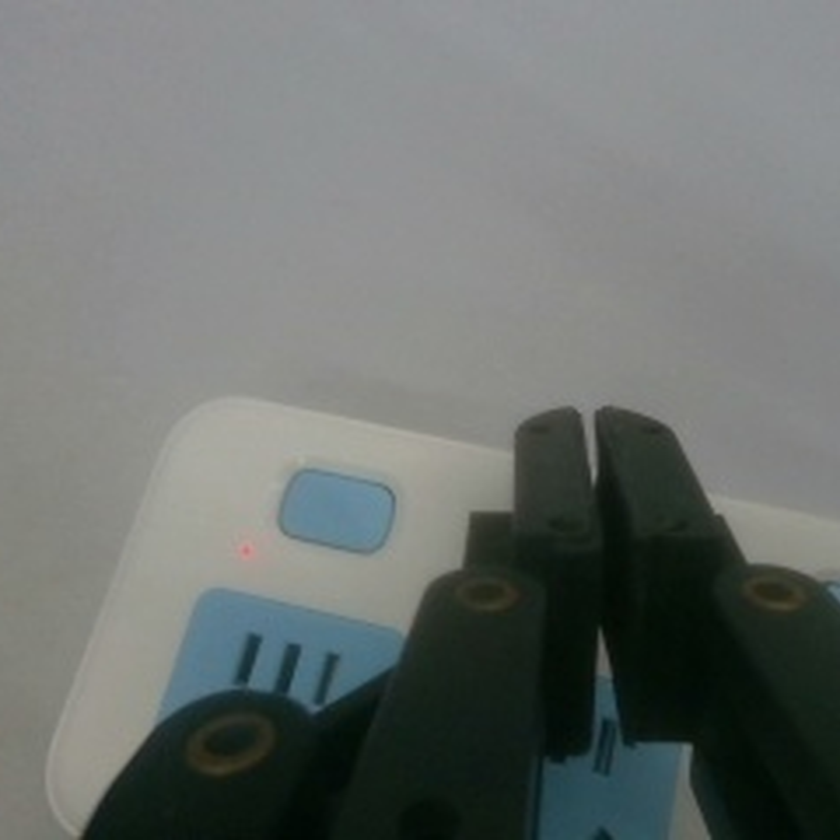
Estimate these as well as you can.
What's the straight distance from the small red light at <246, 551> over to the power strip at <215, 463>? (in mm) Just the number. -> 16
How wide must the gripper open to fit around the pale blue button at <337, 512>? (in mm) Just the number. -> 11
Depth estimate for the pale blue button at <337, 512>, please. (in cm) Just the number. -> 12.0
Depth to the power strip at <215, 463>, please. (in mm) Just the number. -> 124
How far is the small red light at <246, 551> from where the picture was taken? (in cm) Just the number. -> 11.9
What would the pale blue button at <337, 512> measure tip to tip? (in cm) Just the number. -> 1.8
